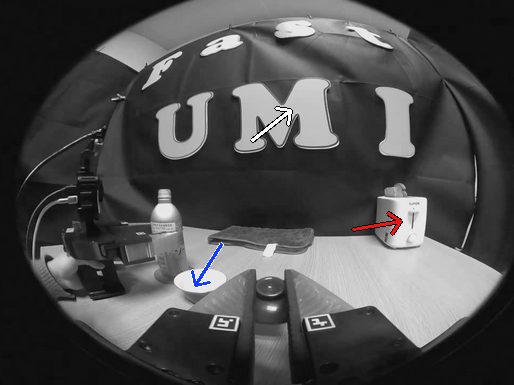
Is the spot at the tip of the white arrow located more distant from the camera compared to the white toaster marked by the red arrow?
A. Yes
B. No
A. Yes
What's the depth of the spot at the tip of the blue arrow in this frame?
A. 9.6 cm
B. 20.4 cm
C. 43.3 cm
B. 20.4 cm
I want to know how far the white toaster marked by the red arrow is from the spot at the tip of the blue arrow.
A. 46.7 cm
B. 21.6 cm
A. 46.7 cm
